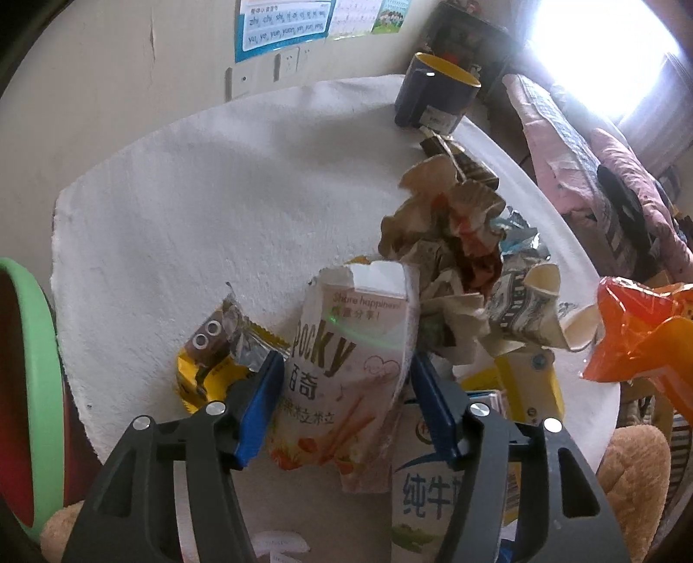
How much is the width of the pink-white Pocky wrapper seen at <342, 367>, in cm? 4.7 cm.
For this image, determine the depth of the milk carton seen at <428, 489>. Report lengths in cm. 9.1 cm.
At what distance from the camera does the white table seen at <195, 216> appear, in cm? 15.8 cm.
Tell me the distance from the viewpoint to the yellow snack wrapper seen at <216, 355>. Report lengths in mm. 102 mm.
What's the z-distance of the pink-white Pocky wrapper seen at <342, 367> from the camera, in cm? 9.2 cm.
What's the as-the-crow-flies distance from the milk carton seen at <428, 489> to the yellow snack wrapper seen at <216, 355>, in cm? 11.1 cm.
